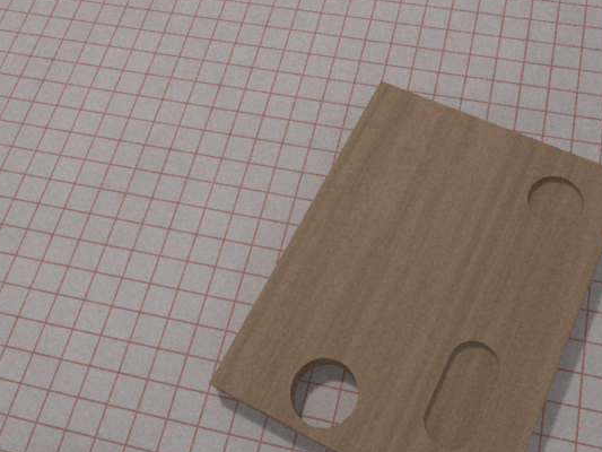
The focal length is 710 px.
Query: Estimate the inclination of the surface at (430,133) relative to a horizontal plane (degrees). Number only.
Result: 0
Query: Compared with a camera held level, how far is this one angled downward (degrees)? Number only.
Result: 66
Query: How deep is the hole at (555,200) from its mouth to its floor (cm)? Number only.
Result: 0.5
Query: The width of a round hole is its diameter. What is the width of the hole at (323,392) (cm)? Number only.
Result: 3.5
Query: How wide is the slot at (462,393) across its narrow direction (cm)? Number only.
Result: 2.6
